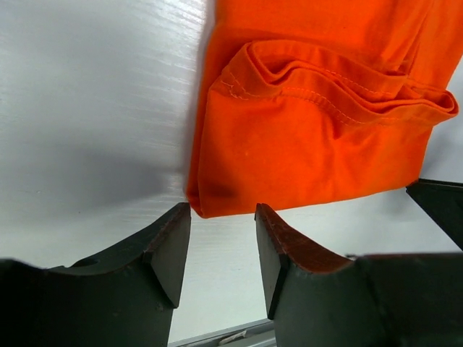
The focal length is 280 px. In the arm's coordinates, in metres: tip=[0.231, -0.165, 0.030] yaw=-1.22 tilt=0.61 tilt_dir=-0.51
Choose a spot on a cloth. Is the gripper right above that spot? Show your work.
Cloth: pixel (323, 95)
Going straight down, the gripper lands at: (212, 197)
Error right in the picture ~ 0.073 m
Error up in the picture ~ 0.049 m
Picture right, in the arm's axes = (cos(yaw), sin(yaw)) = (cos(-1.22), sin(-1.22)) = (0.344, -0.939)
Picture up, in the arm's axes = (-sin(yaw), cos(yaw)) = (0.939, 0.344)
Move = error right * picture right + error up * picture up = 0.073 * (0.344, -0.939) + 0.049 * (0.939, 0.344) = (0.071, -0.052) m
Goal = tip + move = (0.231, -0.165) + (0.071, -0.052) = (0.302, -0.217) m
Distance to move = sqrt(0.071**2 + (-0.052)**2) = 0.088 m
Lined up (within 0.02 m)? 0.088 >= 0.02, so no
